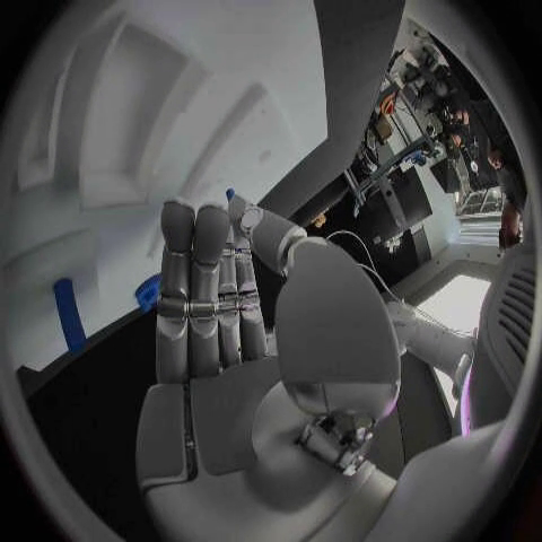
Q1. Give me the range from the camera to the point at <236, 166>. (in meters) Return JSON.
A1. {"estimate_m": 0.130}

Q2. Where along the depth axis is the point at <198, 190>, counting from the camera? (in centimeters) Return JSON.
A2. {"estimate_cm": 12.1}

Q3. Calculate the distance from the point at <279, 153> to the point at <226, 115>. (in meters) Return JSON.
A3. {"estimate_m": 0.096}

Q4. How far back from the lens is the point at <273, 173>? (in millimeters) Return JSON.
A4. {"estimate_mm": 197}

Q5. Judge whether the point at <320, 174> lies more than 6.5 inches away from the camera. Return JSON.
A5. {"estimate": true}

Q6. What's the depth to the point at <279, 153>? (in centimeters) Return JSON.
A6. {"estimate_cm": 15.7}

